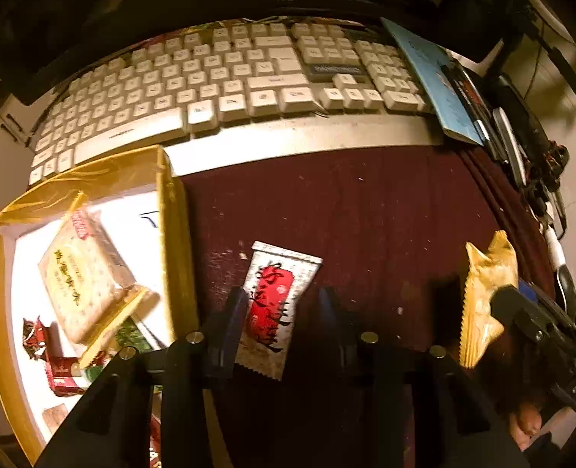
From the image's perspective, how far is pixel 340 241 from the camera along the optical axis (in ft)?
0.479

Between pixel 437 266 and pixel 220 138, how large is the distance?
0.187 m

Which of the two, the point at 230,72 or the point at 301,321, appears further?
the point at 230,72

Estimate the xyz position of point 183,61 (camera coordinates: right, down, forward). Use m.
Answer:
(-0.093, -0.154, 0.151)

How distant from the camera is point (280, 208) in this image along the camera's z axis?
150mm

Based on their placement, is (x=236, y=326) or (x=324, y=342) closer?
(x=236, y=326)

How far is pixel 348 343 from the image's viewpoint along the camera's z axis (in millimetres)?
75

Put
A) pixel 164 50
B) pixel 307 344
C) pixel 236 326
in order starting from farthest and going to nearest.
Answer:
pixel 164 50 → pixel 307 344 → pixel 236 326

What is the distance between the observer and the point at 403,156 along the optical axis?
0.573 ft

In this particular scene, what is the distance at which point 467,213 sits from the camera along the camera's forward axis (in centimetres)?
16.4

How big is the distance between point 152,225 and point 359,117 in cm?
18.3

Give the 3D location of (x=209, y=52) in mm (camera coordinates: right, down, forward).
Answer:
(-69, -163, 154)

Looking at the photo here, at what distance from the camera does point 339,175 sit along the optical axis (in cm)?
16.2

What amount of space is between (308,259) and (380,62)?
212 mm

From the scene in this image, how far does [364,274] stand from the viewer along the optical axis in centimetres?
14.0

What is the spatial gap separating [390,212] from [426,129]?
4.54 inches

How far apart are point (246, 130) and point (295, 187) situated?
0.198ft

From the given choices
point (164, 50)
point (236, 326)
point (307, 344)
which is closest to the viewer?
point (236, 326)

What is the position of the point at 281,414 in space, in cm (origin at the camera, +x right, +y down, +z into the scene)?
(-0.3, 10.7, 10.9)

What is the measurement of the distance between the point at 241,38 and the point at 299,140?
0.122 metres

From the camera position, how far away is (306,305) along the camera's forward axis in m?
0.132

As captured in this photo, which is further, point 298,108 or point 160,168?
point 298,108

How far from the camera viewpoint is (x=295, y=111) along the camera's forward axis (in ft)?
0.532
